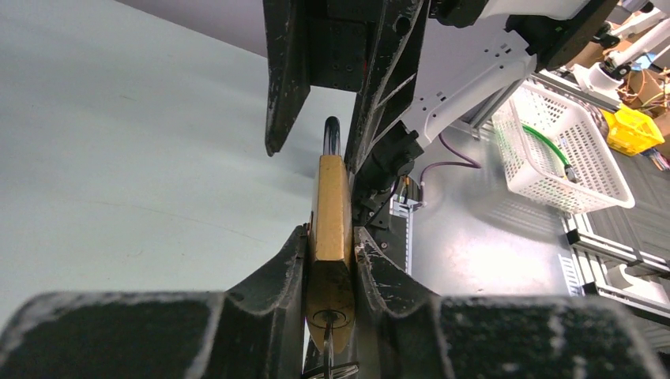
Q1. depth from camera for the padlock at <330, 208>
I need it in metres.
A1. 0.113 m

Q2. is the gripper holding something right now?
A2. Yes, the gripper is holding a padlock.

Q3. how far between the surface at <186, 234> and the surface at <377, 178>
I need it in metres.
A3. 0.299 m

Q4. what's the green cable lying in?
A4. The green cable is in the white plastic basket.

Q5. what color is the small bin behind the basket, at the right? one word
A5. Yellow

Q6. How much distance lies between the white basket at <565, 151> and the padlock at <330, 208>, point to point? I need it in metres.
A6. 0.982 m

